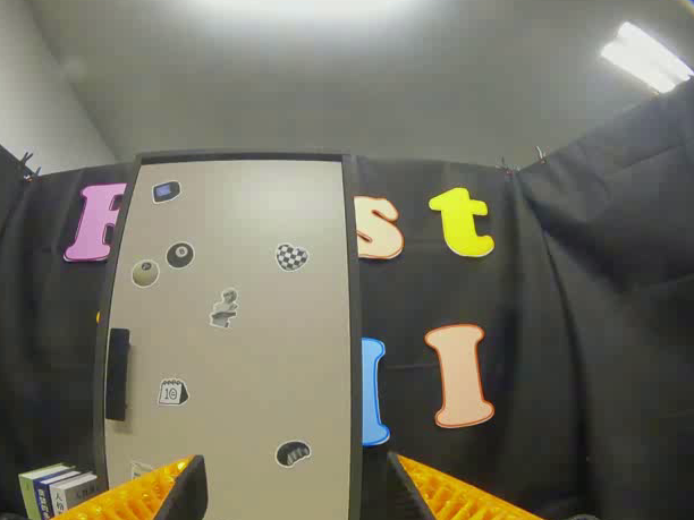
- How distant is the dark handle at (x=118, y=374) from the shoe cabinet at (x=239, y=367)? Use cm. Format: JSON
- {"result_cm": 17.2}
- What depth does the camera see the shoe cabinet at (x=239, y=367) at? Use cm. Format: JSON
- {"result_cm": 45.0}
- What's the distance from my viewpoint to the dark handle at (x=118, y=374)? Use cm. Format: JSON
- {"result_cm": 40.7}
